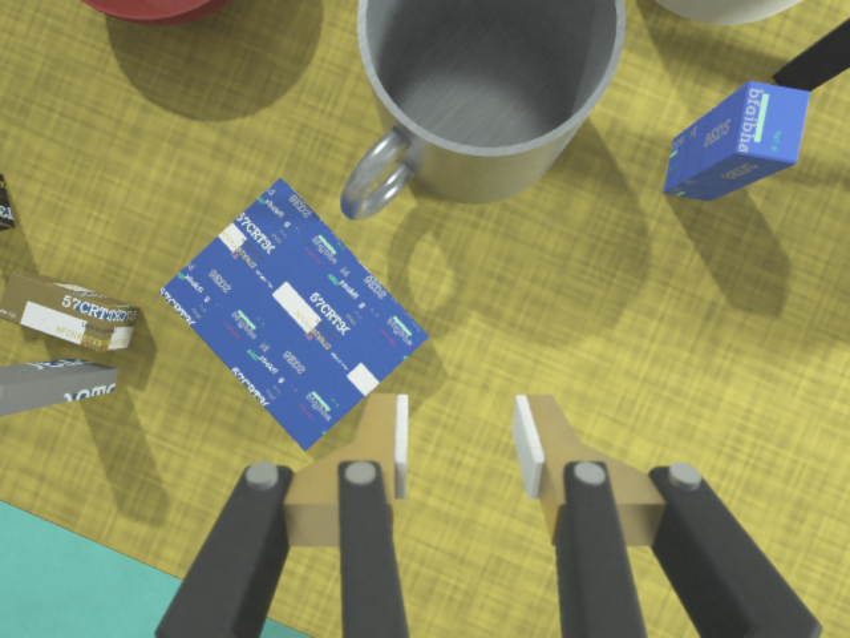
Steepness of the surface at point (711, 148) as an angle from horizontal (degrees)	90
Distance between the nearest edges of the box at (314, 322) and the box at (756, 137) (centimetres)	14
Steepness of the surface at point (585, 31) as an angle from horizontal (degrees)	90
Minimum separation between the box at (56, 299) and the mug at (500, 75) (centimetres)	12
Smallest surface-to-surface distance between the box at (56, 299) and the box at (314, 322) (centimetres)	2
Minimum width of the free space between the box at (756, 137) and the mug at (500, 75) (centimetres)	5
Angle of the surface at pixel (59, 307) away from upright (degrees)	90
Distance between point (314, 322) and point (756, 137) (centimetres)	19
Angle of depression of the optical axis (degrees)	89
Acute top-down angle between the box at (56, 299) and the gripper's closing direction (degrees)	18
